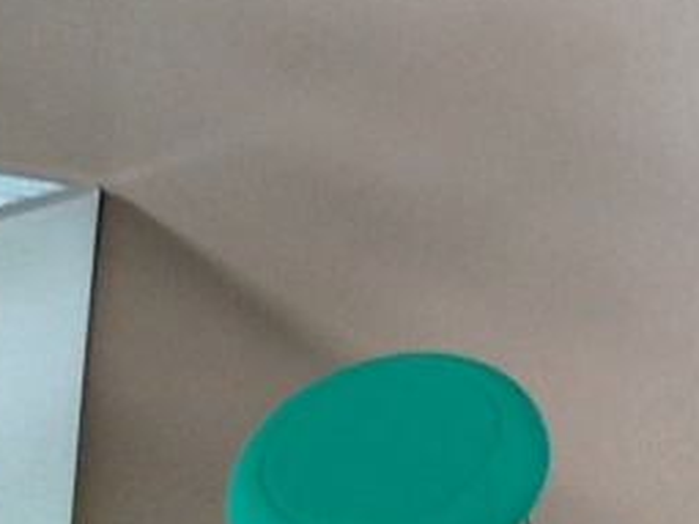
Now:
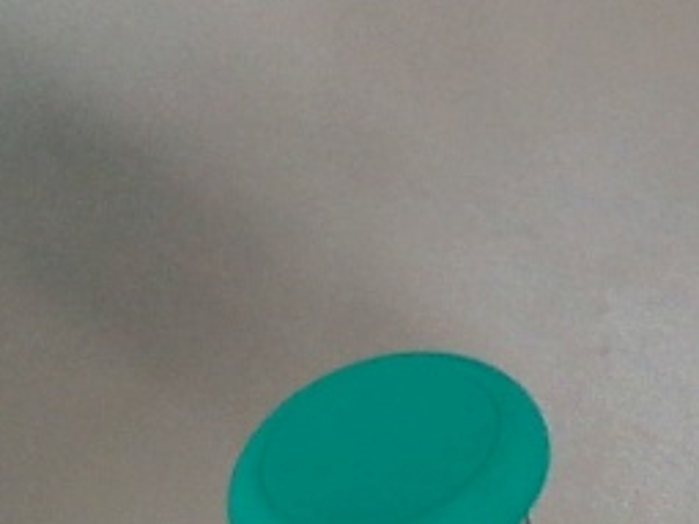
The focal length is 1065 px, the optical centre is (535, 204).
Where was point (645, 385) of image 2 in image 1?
out of view
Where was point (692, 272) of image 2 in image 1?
out of view
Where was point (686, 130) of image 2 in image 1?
out of view
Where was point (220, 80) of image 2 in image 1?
out of view
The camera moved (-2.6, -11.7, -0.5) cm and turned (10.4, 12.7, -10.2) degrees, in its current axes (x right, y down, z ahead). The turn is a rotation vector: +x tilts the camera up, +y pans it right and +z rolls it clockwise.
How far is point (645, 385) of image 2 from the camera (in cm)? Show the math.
In image 1: out of view, so can't triangulate
Depth by eye: about 39.3 cm
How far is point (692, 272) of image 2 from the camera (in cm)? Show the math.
In image 1: out of view, so can't triangulate
Depth by eye: about 39.5 cm
